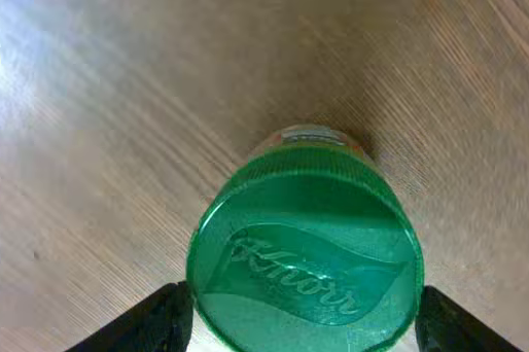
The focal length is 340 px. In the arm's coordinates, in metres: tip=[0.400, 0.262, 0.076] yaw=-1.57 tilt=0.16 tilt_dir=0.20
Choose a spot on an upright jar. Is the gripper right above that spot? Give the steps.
Upright jar: at (306, 271)
Where the gripper would land: (293, 304)
Gap right in the picture ≈ 0.003 m
Gap up in the picture ≈ 0.012 m
Picture right, in the arm's axes = (cos(yaw), sin(yaw)) = (cos(-1.57), sin(-1.57)) = (0.001, -1.000)
Picture up, in the arm's axes = (-sin(yaw), cos(yaw)) = (1.000, 0.001)
Move = gap right × picture right + gap up × picture up = 0.003 × (0.001, -1.000) + 0.012 × (1.000, 0.001) = (0.012, -0.003) m
Goal = tip + move = (0.400, 0.262) + (0.012, -0.003) = (0.412, 0.259) m
Distance to move = √(0.012² + (-0.003)²) = 0.012 m
Lined up (within 0.02 m)? 0.012 < 0.02, so yes
